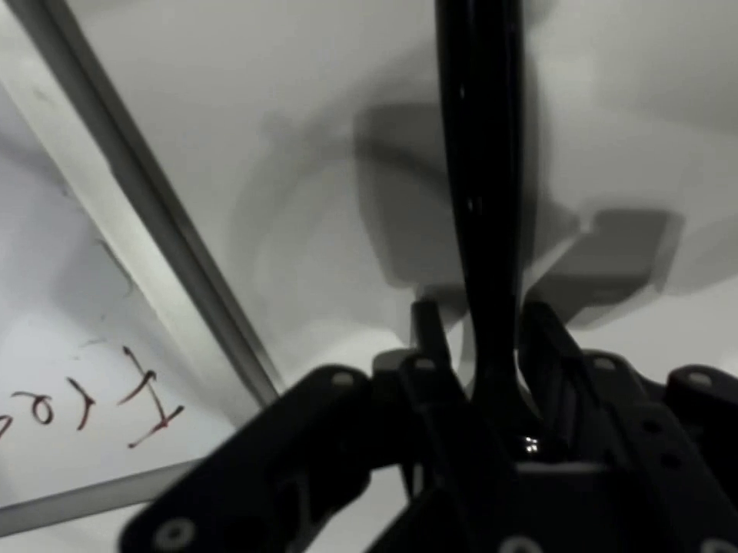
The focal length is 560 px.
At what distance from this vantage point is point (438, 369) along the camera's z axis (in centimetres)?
12.7

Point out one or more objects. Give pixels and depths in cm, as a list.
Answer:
- handle (483, 154): 13.2 cm

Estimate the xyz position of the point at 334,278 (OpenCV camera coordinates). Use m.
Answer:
(-0.010, 0.001, 0.158)

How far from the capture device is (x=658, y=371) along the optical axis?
0.555 ft

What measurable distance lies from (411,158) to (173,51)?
0.197ft

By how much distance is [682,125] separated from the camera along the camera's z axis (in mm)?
132

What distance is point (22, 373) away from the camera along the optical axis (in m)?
0.179

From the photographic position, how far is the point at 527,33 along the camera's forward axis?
0.407ft

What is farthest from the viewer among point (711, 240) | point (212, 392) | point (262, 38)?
point (212, 392)

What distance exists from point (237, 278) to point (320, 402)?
6.0 cm

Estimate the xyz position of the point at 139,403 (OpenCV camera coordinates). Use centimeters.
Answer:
(-7.4, 4.1, 18.4)

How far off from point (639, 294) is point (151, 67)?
5.45 inches

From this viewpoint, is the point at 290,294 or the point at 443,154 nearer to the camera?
the point at 443,154

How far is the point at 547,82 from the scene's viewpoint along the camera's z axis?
129 millimetres

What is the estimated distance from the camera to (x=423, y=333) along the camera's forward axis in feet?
0.480

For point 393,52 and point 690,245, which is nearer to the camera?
point 393,52

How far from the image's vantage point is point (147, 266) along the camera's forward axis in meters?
0.153

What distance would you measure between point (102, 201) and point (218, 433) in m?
0.086
